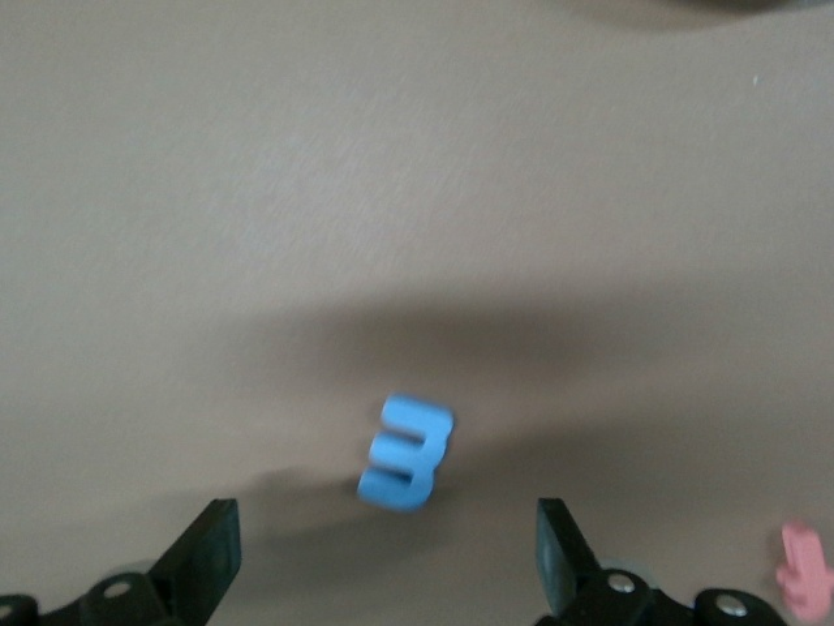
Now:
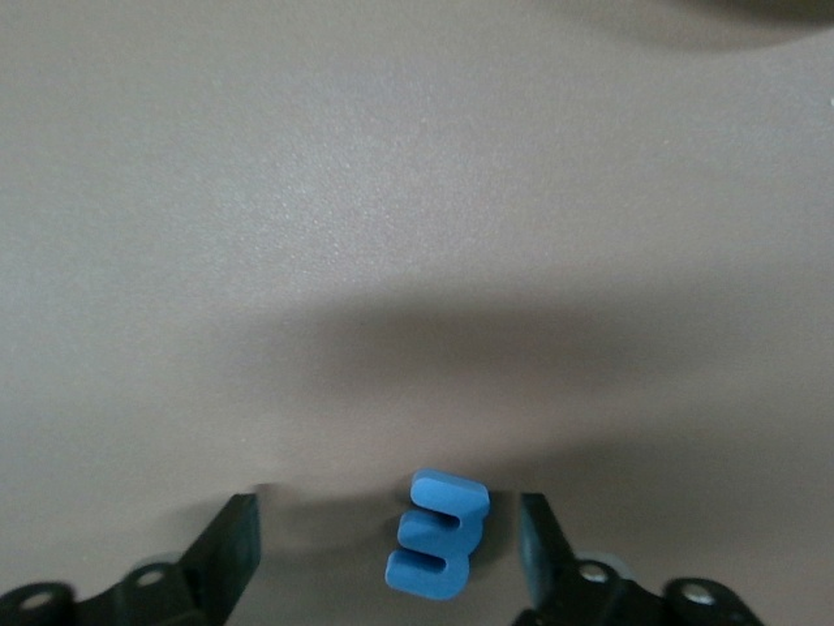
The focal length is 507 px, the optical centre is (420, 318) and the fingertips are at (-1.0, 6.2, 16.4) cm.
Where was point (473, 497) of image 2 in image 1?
[438, 420]
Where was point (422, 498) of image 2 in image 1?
[391, 421]
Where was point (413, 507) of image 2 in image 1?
[383, 430]
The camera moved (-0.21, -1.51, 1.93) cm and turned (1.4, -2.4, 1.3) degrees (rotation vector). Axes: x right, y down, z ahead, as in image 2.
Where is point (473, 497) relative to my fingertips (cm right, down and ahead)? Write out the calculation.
Match in image 1: (438, 420)
Lens distortion: small
Corrected for the turn = (438, 420) rotated by (-1.4, 2.4, -1.3) degrees = (462, 433)
Shift in y = 433 - 497 = -64 px
Pixels from centre = 433 - 318 = 115 px
Depth = (focal length * move down - pixels from centre * move ahead) / shift = (507 * (-1.51) - 115 * 1.93) / (-64) = (-765.57 - 221.95) / (-64) = -987.52 / (-64) = 15.4 cm
Right of the camera = (x - centre x) * depth / focal length = (473 - 420) * 15.4 / 507 = 1.6 cm
Down from the camera = (y - centre y) * depth / focal length = (497 - 318) * 15.4 / 507 = 5.4 cm
From the fingertips = (right, down, depth) - fingertips = (1.6, 5.4, 15.4) - (-1.0, 6.2, 16.4) = (2.6, -0.8, -1.0) cm
Would the fingertips close on that exact spot? maybe
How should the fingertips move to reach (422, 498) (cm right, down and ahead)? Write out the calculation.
Match in image 1: (391, 421)
Lens distortion: small
Corrected for the turn = (391, 421) rotated by (-1.4, 2.4, -1.3) degrees = (415, 434)
Shift in y = 434 - 498 = -64 px
Pixels from centre = 434 - 318 = 116 px
Depth = (focal length * move down - pixels from centre * move ahead) / shift = (507 * (-1.51) - 116 * 1.93) / (-64) = (-765.57 - 223.88) / (-64) = -989.45 / (-64) = 15.5 cm
Right of the camera = (x - centre x) * depth / focal length = (422 - 420) * 15.5 / 507 = 0.1 cm
Down from the camera = (y - centre y) * depth / focal length = (498 - 318) * 15.5 / 507 = 5.5 cm
From the fingertips = (right, down, depth) - fingertips = (0.1, 5.5, 15.5) - (-1.0, 6.2, 16.4) = (1.1, -0.7, -0.9) cm
Would the fingertips close on that exact spot? yes
